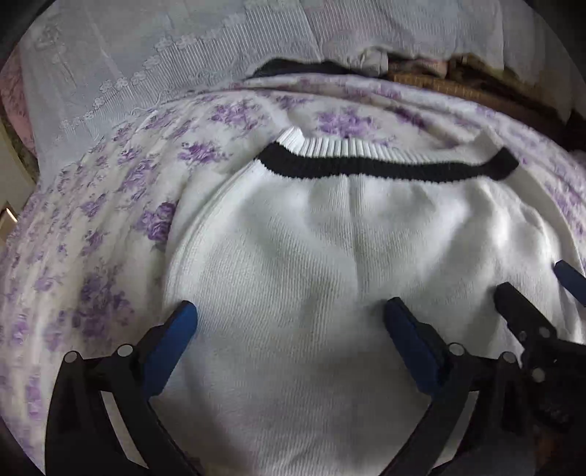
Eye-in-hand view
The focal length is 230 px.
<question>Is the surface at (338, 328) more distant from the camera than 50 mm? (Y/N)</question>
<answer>Y</answer>
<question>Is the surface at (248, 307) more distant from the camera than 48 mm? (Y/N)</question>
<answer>Y</answer>
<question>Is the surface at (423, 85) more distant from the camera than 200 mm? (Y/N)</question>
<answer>Y</answer>
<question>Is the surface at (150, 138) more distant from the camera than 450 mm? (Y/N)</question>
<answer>N</answer>
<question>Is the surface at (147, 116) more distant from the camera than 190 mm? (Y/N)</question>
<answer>Y</answer>
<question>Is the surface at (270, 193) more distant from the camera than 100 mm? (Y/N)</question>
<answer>Y</answer>
